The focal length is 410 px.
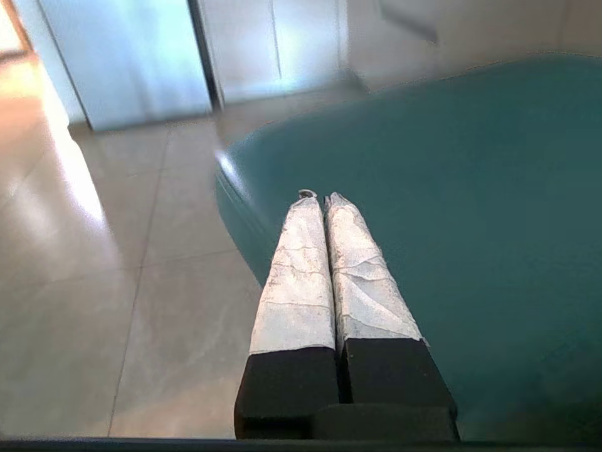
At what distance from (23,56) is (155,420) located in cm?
414.3

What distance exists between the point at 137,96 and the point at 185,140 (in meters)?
0.37

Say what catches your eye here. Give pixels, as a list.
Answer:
- teal leather [480,208]

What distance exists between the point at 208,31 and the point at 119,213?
103.7cm

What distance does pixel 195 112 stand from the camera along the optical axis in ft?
6.67

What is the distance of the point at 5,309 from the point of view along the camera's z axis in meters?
1.07

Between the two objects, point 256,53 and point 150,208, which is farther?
point 256,53

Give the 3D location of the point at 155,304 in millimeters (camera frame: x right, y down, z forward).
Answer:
(-375, 205, 1044)

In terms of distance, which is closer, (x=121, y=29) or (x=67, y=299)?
(x=67, y=299)

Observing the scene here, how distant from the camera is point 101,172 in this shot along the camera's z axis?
5.440 ft

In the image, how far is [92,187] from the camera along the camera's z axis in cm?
156.9

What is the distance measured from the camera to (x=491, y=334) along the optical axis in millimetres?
168

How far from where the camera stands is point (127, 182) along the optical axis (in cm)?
157.0

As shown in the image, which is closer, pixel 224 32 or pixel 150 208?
pixel 150 208

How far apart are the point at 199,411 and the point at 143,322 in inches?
11.83

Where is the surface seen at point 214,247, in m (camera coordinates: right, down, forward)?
(-0.255, 0.065, 1.207)

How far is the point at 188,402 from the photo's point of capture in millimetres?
820

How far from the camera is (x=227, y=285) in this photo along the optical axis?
3.534 feet
